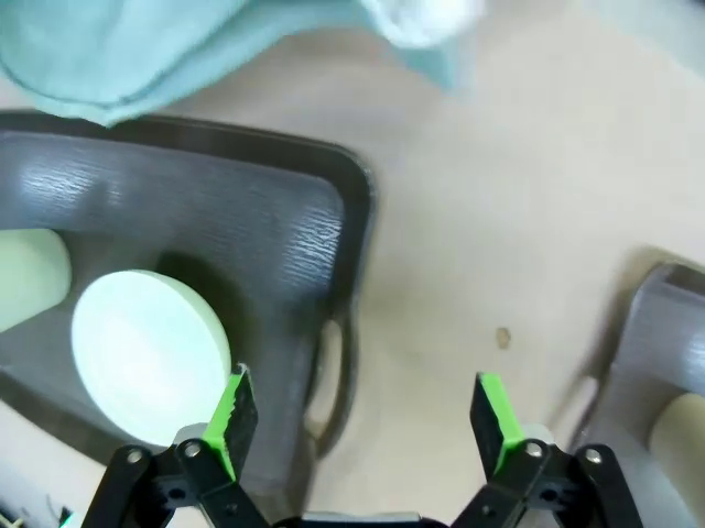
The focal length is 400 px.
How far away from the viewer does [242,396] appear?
0.127 metres

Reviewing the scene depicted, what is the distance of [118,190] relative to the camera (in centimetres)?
25.4

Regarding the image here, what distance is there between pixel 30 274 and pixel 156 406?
0.431 feet

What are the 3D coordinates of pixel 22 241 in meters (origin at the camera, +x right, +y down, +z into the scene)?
(-0.238, -0.022, 0.217)

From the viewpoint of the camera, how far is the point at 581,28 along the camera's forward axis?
0.207 meters

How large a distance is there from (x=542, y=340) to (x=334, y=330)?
140 mm

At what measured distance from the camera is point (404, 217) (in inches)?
9.56

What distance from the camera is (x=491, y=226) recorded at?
239 mm

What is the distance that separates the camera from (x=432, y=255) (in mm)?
245

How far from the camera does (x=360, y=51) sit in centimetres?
22.7

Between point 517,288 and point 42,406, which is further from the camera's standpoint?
point 42,406

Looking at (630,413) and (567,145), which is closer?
(567,145)

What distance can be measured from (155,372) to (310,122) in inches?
7.12

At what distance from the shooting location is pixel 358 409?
0.882 feet

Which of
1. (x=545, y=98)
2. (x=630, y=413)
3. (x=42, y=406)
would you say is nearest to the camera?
(x=545, y=98)

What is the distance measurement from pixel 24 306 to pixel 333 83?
26.2cm

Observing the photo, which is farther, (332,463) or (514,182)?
(332,463)

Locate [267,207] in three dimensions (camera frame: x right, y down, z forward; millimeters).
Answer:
(-55, -40, 246)

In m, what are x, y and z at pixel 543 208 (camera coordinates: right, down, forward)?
(0.120, -0.040, 0.233)

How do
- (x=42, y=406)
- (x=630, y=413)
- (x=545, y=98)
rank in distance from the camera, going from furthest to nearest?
(x=42, y=406) > (x=630, y=413) > (x=545, y=98)

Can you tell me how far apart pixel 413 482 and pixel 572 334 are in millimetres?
160

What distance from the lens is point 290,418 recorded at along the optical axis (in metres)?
0.271

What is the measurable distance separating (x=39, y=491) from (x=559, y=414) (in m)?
0.839
